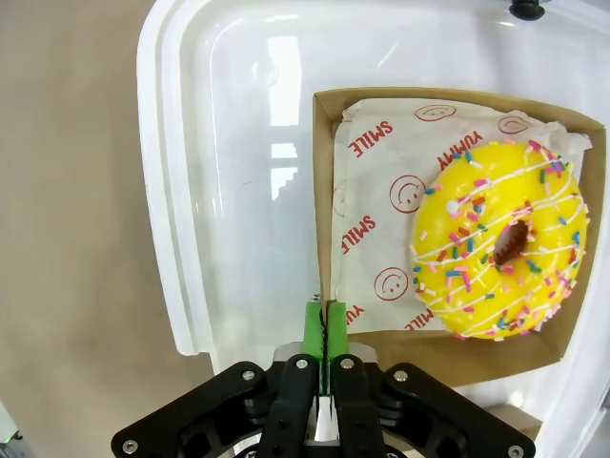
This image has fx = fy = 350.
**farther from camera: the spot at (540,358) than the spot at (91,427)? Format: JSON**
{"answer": false}

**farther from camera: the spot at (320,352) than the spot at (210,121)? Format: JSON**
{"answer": false}

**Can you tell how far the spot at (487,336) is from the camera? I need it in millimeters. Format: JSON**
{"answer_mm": 142}

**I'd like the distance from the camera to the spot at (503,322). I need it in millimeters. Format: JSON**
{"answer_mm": 134}

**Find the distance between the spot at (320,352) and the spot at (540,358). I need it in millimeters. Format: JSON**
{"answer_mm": 134}

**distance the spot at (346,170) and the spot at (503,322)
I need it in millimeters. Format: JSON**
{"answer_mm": 99}

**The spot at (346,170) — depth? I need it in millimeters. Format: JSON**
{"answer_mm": 150}

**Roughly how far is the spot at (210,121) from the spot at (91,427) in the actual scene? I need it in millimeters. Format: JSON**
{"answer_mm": 255}

